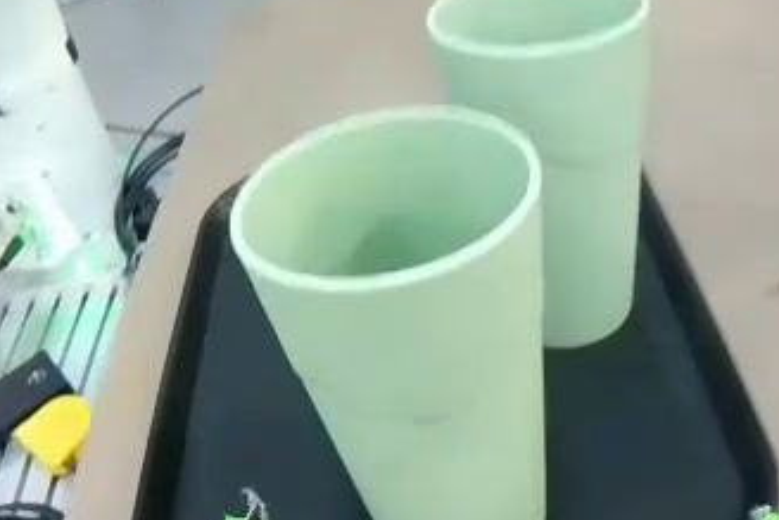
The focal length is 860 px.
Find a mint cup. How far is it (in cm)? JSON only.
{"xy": [385, 236], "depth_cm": 27.8}
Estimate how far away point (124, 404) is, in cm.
40.0
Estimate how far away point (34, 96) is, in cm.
66.7
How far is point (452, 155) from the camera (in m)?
0.26
